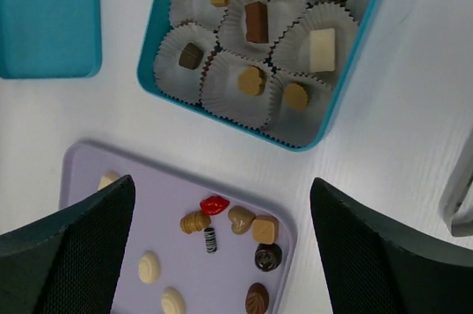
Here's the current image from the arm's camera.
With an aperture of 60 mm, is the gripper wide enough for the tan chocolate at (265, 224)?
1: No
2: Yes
2: Yes

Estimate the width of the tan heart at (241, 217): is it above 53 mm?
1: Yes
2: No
2: No

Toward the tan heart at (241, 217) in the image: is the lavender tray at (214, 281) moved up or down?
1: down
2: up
2: up

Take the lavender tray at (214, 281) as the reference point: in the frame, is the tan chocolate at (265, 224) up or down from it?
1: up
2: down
1: up

